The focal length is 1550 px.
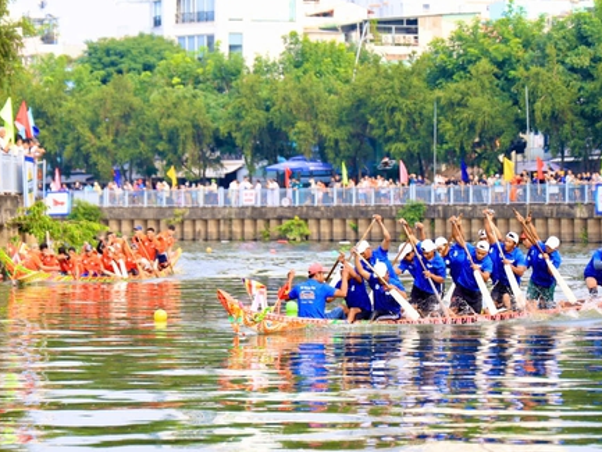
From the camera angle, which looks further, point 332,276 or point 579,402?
point 332,276

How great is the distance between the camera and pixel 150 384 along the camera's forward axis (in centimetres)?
1731

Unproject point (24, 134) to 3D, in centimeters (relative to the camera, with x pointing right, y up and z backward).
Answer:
(-888, 295, -4964)

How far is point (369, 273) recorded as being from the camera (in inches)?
936

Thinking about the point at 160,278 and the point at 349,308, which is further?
the point at 160,278

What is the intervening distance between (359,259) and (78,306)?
30.6 feet

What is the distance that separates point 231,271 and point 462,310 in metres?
21.3

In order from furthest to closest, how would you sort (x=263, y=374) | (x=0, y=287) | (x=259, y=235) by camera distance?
1. (x=259, y=235)
2. (x=0, y=287)
3. (x=263, y=374)

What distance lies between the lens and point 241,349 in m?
21.6

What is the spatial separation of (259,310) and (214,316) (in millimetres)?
4923

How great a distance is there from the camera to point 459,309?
2586 cm

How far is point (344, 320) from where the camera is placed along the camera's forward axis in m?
24.1

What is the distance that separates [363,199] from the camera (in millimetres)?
69985

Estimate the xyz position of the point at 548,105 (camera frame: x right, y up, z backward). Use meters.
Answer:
(12.62, 6.17, -79.60)

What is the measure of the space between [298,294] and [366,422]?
31.8 feet

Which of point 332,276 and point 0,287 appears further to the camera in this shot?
point 0,287

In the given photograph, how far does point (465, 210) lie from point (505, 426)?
52.7m

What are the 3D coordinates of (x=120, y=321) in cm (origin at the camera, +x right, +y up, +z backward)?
(-315, -167, -2699)

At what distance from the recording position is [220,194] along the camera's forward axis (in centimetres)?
7456

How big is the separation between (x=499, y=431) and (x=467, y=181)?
56.1 metres

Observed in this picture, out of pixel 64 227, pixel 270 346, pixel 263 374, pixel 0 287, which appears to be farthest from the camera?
pixel 64 227

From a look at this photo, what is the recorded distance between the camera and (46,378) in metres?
17.9

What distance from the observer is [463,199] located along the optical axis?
66.8m
